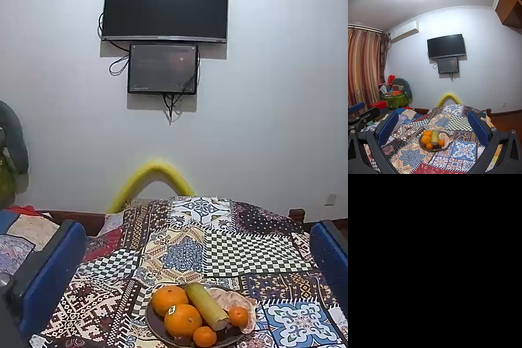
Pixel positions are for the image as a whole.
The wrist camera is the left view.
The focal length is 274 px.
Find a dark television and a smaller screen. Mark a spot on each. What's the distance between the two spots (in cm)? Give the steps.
Dark television: pixel (165, 7), depth ≈ 143.8 cm
Smaller screen: pixel (163, 69), depth ≈ 150.4 cm
Offset in the image plane ≈ 37.0 cm
Depth offset = 150.4 - 143.8 = 6.6 cm
Straight-line distance = sqrt(offset in the image plane^2 + depth offset^2) = sqrt(37.0^2 + 6.6^2) = 37.6 cm
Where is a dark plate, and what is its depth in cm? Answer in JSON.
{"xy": [159, 329], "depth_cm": 38.5}
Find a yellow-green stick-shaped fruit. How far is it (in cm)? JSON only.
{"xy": [206, 305], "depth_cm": 39.0}
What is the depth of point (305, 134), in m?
1.736
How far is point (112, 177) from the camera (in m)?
1.666
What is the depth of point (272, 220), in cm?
85.2
